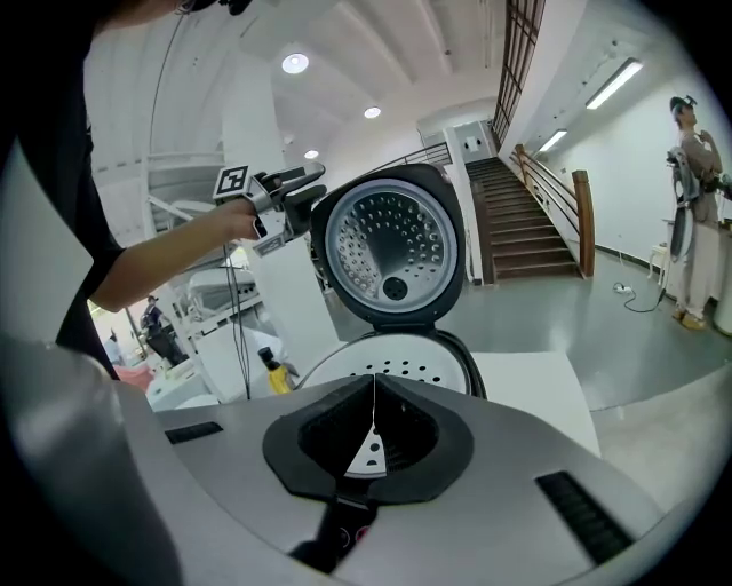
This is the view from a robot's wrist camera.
> For this image, is the camera closer to point column 463, row 152 or not, when compared with the yellow bottle at column 273, row 373?
no
> Find how much deeper point column 460, row 163 is than point column 349, row 361 in this image. Tell me briefly.
Roughly 1356 mm farther from the camera.
> Which is closer: point column 379, row 285, point column 390, row 144? Answer in a sentence.
Point column 379, row 285 is closer to the camera.
